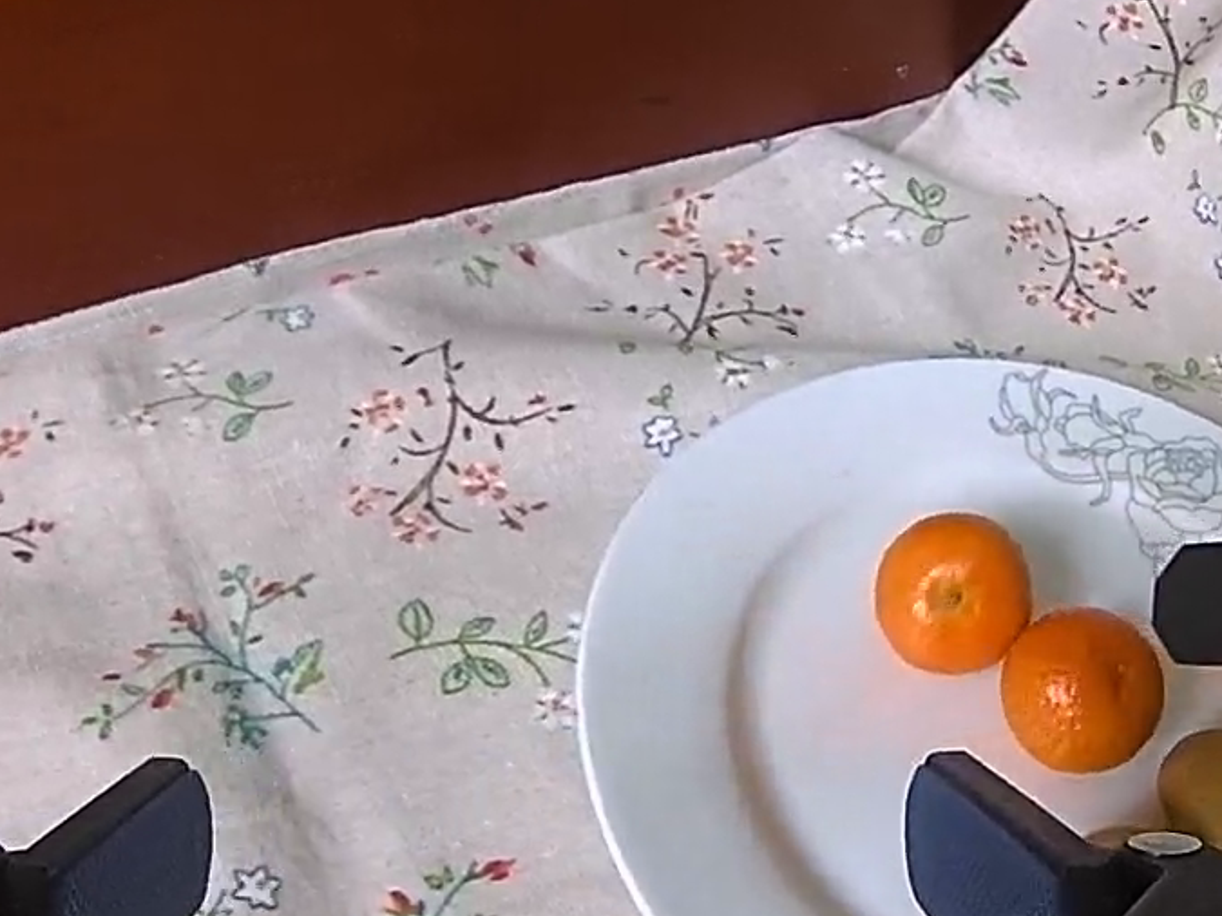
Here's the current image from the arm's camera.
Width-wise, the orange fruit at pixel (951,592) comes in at 3 cm.
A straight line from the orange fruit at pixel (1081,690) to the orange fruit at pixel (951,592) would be 4 cm long.
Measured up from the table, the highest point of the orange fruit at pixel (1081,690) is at 3 cm.
